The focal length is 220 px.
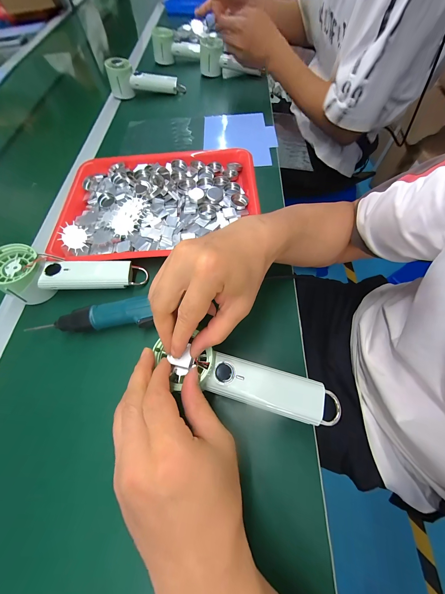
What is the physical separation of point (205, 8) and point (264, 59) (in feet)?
0.835

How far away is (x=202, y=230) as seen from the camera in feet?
1.164

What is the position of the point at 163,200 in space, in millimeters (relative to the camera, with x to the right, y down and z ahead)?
(-101, -166, 384)

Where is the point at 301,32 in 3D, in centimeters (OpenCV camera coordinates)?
(24.1, -80.8, 67.9)

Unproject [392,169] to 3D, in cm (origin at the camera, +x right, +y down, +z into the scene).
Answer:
(96.0, -72.1, 125.5)

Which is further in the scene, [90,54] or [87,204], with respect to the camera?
[90,54]

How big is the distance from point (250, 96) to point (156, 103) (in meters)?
0.270

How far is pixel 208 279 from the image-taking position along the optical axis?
0.554 feet

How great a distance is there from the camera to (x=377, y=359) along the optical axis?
330mm

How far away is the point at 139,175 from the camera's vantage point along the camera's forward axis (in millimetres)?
398

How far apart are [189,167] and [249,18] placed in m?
0.353

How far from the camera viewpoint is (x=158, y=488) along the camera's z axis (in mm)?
129

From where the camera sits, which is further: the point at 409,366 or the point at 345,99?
the point at 345,99

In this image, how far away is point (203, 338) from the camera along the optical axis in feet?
0.678

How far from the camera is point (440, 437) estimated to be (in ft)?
0.767

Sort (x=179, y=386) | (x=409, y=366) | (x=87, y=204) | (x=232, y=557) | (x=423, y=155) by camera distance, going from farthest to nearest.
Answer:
(x=423, y=155) → (x=87, y=204) → (x=409, y=366) → (x=179, y=386) → (x=232, y=557)

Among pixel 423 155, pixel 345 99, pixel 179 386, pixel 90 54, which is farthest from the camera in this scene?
pixel 90 54

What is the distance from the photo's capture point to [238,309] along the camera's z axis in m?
0.202

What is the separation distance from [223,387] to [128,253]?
0.232 meters

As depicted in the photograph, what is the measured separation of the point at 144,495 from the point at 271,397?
0.131 m

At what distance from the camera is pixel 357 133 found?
1.664 feet

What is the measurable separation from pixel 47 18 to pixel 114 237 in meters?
1.505

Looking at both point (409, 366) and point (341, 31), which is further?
point (341, 31)
